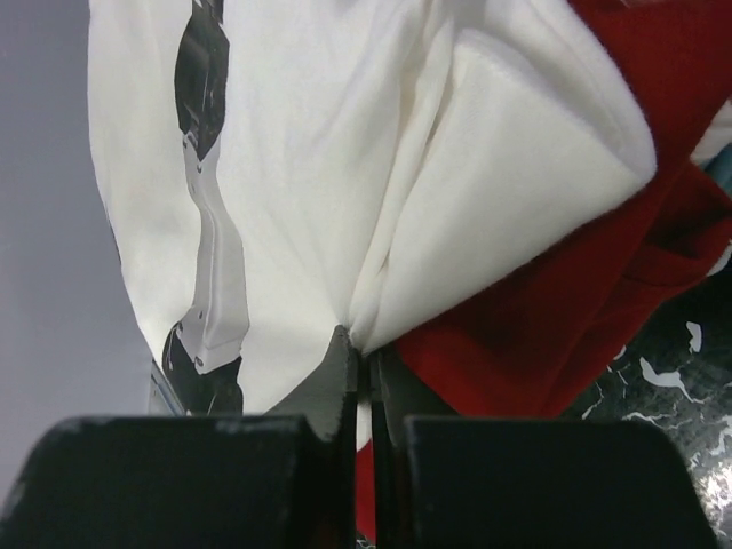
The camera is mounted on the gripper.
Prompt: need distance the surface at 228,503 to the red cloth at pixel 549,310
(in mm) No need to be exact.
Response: about 106mm

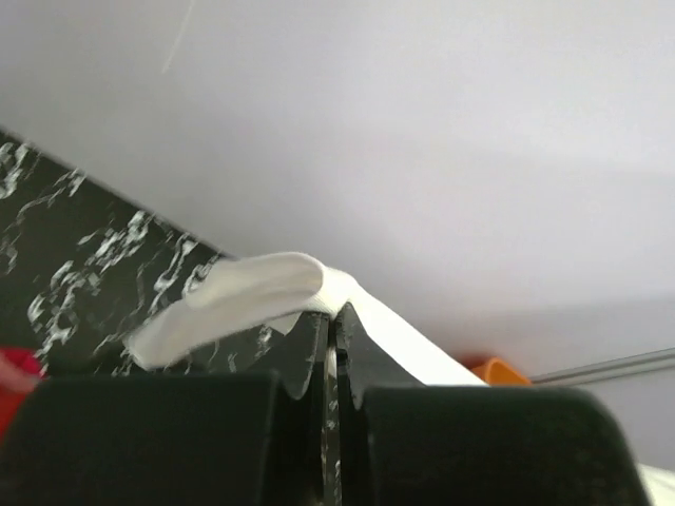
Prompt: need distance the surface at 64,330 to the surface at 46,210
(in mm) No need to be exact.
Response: about 154mm

